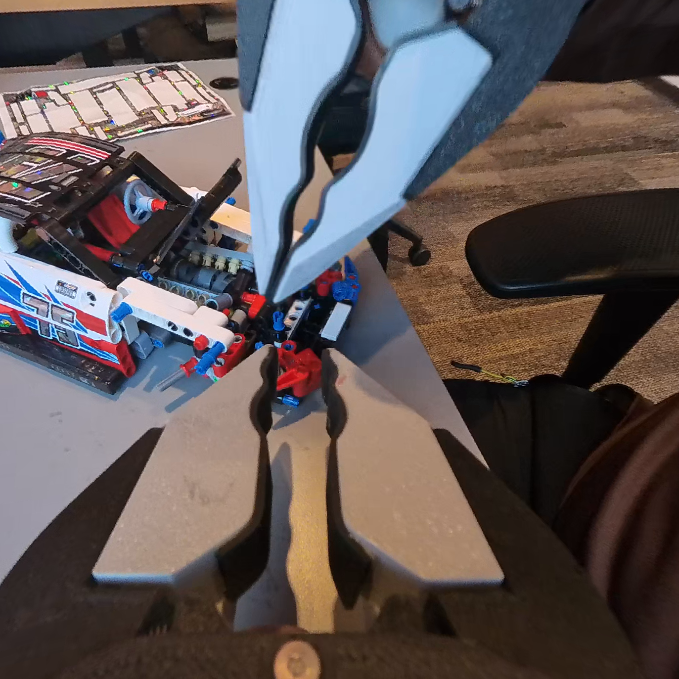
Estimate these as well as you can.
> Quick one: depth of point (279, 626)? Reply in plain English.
From where the picture was taken, point (279, 626) is about 13.4 centimeters away.
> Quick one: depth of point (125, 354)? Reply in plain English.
From where the picture was taken, point (125, 354) is about 19.4 centimeters away.
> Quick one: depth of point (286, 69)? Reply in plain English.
From where the picture was taken, point (286, 69) is about 13.1 centimeters away.
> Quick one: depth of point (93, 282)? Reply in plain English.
From where the picture was taken, point (93, 282) is about 17.9 centimeters away.
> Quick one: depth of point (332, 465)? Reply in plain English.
From where the picture was taken, point (332, 465) is about 8.4 centimeters away.
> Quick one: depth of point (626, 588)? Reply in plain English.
From where the picture was taken, point (626, 588) is about 18.8 centimeters away.
